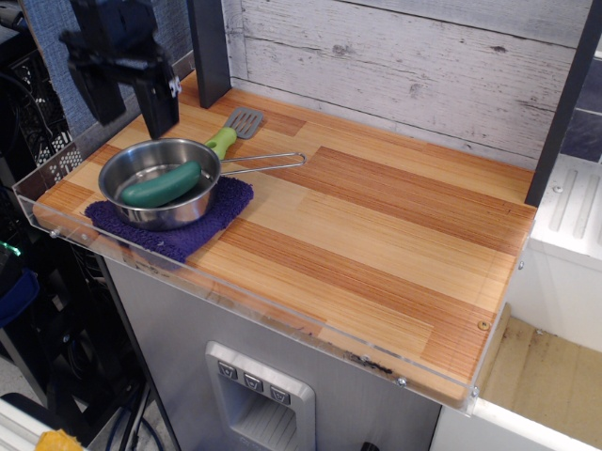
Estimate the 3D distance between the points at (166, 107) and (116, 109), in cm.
5.9
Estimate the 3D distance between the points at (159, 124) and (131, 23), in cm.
7.0
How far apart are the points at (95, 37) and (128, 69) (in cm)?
3.2
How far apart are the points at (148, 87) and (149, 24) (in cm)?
5.3
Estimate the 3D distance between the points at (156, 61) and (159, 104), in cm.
3.3
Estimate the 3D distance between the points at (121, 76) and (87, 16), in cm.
4.7
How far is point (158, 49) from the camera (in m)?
0.387
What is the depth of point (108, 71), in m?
0.413
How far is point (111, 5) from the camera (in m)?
0.373
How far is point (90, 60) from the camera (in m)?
0.425
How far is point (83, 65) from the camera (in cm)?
42.1
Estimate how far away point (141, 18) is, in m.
0.398
